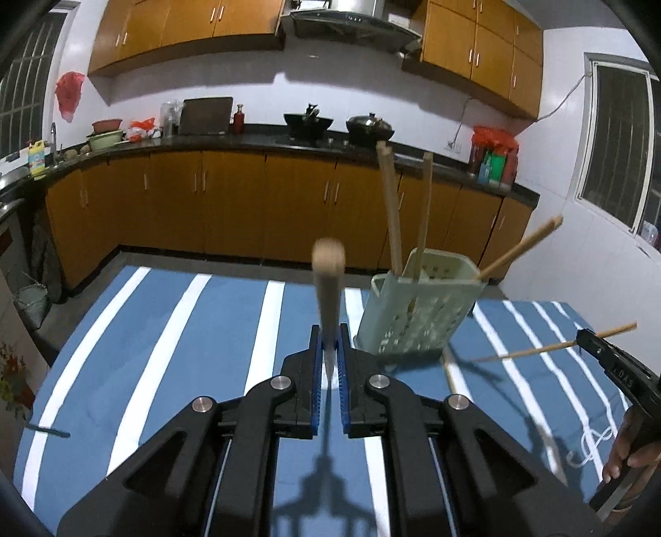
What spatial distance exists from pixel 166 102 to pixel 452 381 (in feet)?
7.467

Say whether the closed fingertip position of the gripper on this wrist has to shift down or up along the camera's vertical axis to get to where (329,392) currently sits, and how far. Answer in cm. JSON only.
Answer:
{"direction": "down", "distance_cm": 10.9}

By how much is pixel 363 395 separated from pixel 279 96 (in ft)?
6.545

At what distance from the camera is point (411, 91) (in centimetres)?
155.6

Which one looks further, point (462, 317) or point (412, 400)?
point (462, 317)

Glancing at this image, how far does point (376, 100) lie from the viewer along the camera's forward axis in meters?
1.596

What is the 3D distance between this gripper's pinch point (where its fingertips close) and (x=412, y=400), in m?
0.068

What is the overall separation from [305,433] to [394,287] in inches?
7.76

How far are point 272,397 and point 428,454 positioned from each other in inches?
1.93

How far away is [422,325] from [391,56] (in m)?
2.042

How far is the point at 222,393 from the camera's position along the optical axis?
24.5 cm

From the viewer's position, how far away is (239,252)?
1557 mm

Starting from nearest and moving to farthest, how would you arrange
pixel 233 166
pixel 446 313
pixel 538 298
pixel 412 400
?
pixel 412 400 → pixel 446 313 → pixel 233 166 → pixel 538 298

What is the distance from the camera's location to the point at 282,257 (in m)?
1.603

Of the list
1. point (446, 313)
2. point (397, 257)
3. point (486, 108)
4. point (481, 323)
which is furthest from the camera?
point (486, 108)

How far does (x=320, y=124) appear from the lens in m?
1.370

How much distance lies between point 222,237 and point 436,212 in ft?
4.478

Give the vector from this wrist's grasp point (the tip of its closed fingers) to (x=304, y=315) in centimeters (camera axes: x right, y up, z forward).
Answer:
(-3.8, -3.7, 25.1)

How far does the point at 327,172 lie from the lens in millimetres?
1335

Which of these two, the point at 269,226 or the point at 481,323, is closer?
the point at 481,323

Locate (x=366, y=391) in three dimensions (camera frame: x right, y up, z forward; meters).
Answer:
(0.012, -0.041, 0.077)

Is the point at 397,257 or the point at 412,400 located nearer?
the point at 412,400

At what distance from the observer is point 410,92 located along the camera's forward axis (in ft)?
5.118

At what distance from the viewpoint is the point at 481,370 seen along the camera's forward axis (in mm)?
327

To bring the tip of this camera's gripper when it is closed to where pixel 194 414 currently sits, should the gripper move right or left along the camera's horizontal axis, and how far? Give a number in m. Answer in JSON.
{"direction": "left", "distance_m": 0.040}

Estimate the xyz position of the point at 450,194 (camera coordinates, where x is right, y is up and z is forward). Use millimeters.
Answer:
(765, 463, 1435)

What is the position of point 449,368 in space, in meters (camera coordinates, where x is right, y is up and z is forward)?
(0.178, -0.148, 0.327)
